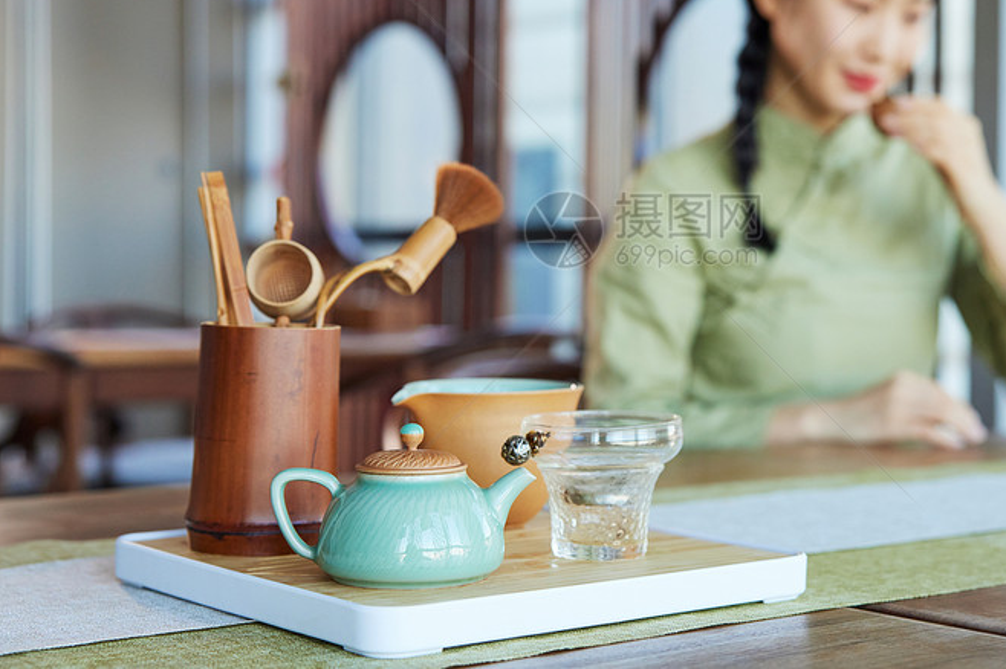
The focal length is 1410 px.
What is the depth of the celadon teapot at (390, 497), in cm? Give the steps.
Opposite edges: (271, 479), (534, 478)
Real span across the view ≈ 11.8 cm
Apparent span = √((534 - 271)² + (479 - 478)²) = 263 px
Distance = focal length · real span / apparent span = 1410 · 11.8 / 263 = 63.3 cm
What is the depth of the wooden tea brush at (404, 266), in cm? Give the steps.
Opposite edges: (316, 327), (475, 167)
Real span across the view ≈ 12.1 cm
Apparent span = √((475 - 316)² + (327 - 167)²) = 226 px
Distance = focal length · real span / apparent span = 1410 · 12.1 / 226 = 75.5 cm
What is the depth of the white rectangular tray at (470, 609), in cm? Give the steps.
Opposite edges: (131, 583), (806, 557)
Real span across the view ≈ 31.7 cm
Apparent span = √((806 - 131)² + (583 - 557)²) = 676 px
Distance = focal length · real span / apparent span = 1410 · 31.7 / 676 = 66.1 cm
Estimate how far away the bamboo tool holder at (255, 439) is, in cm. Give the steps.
Opposite edges: (267, 324), (255, 555)
Real span across the view ≈ 11.7 cm
Apparent span = √((267 - 255)² + (555 - 324)²) = 231 px
Distance = focal length · real span / apparent span = 1410 · 11.7 / 231 = 71.4 cm
